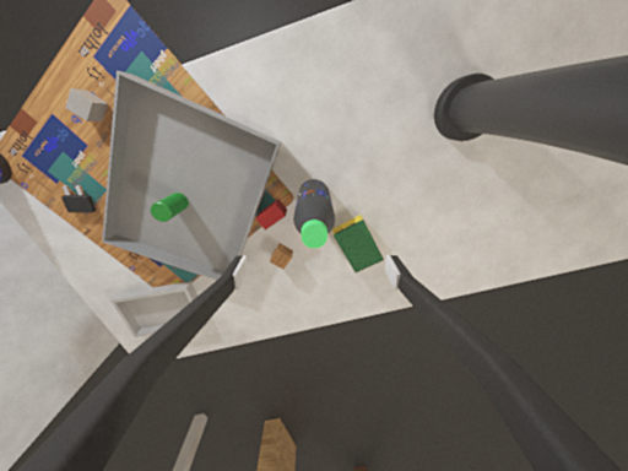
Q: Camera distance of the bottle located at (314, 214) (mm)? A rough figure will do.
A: 298 mm
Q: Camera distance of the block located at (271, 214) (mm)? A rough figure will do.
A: 415 mm
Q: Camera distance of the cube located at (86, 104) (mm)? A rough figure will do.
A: 353 mm
